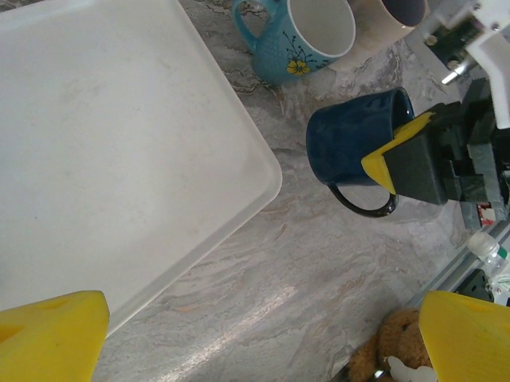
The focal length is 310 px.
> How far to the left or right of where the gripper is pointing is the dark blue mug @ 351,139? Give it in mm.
right 78 mm
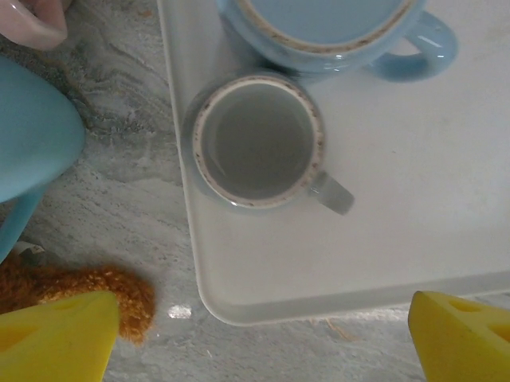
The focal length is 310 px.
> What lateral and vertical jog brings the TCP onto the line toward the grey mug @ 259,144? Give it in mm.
left 1 mm; up 35 mm
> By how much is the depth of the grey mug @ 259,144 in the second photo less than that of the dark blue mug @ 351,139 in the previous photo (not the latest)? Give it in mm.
152 mm
